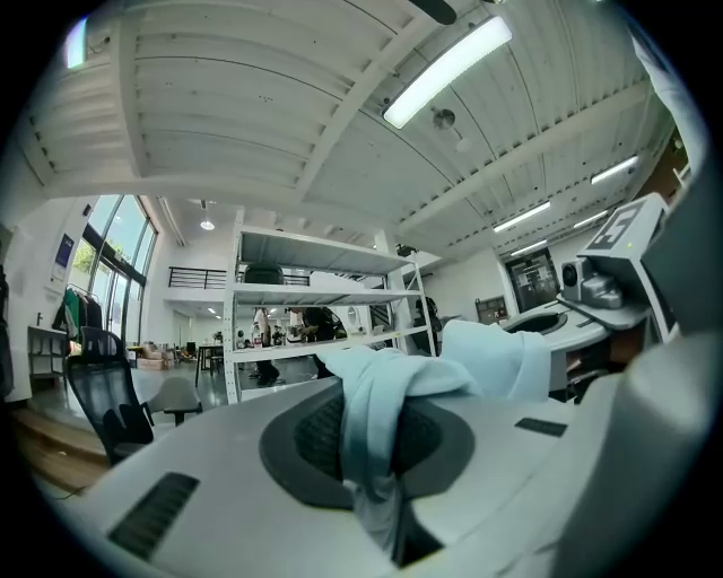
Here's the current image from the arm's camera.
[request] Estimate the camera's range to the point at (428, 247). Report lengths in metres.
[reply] 3.773 m
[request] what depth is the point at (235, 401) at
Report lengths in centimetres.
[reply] 71.2 cm
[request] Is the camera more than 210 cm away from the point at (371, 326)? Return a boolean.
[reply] true
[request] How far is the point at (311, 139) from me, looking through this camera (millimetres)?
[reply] 1342 mm
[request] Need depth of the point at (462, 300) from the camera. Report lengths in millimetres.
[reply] 4996 mm
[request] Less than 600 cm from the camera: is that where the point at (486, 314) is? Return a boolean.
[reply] true
